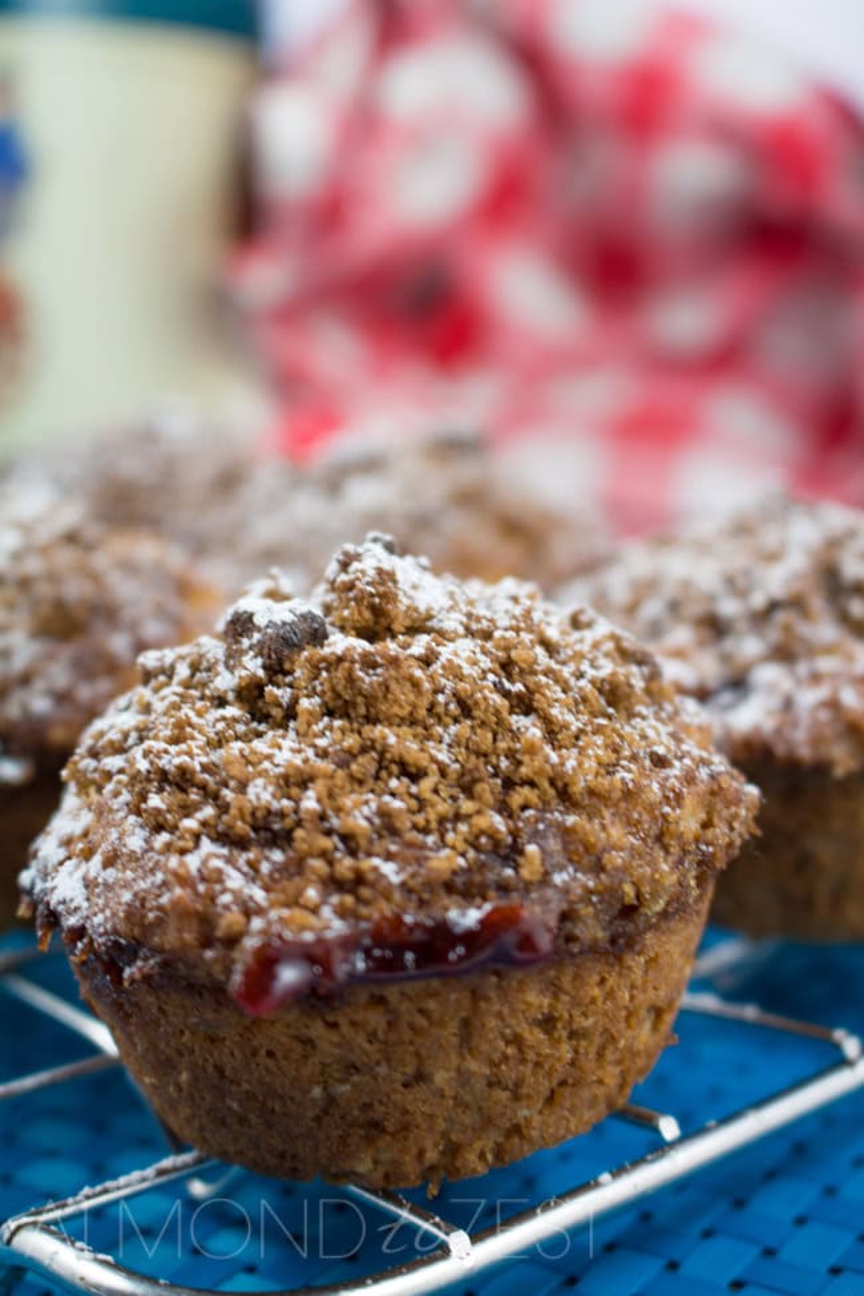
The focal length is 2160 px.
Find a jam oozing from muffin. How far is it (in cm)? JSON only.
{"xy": [394, 955], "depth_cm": 22.2}
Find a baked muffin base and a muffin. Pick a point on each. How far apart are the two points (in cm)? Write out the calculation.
Baked muffin base: at (407, 1061), depth: about 23.4 cm
Muffin: at (390, 872), depth: about 22.5 cm
Offset across the image: about 2.2 cm
Depth offset = 23.4 - 22.5 = 0.9 cm
Distance = sqrt(offset across the image^2 + depth offset^2) = sqrt(2.2^2 + 0.9^2) = 2.4 cm
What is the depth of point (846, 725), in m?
0.285
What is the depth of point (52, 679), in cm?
29.8
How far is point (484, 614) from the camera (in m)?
0.252
